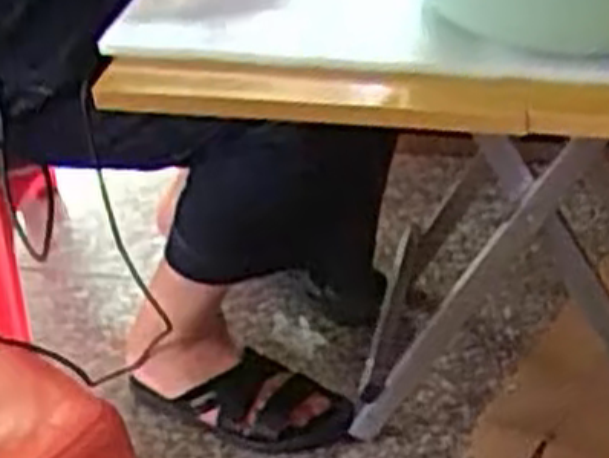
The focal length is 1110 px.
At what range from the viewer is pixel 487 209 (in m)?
1.325

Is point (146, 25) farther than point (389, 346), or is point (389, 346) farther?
point (389, 346)

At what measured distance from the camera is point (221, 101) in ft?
2.559

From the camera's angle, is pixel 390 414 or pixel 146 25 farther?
pixel 390 414

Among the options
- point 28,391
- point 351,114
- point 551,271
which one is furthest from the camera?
point 551,271

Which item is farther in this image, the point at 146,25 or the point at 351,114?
the point at 146,25

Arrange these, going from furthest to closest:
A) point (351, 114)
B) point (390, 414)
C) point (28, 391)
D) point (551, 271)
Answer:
point (551, 271), point (390, 414), point (28, 391), point (351, 114)

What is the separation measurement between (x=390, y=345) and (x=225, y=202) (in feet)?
0.825

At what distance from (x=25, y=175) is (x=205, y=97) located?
0.354 meters

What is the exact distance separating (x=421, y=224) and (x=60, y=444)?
640 millimetres

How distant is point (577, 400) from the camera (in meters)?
1.155

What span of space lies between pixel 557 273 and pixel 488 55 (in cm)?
56.8

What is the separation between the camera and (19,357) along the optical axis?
2.737 feet

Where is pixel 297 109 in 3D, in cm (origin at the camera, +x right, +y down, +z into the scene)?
(-0.3, -7.9, 76.2)

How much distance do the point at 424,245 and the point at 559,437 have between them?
0.291 metres

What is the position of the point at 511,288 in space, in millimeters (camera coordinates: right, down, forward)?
(240, 68, 1266)

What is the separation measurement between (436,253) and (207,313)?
11.74 inches

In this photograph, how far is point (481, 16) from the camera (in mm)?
784

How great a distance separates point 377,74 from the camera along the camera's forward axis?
77.0cm

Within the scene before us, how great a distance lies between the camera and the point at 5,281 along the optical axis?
113.9cm

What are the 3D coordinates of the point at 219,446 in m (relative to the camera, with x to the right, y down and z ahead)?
(-0.089, 0.228, 1.170)

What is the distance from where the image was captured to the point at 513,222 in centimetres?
95.9

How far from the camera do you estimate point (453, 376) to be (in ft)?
4.132
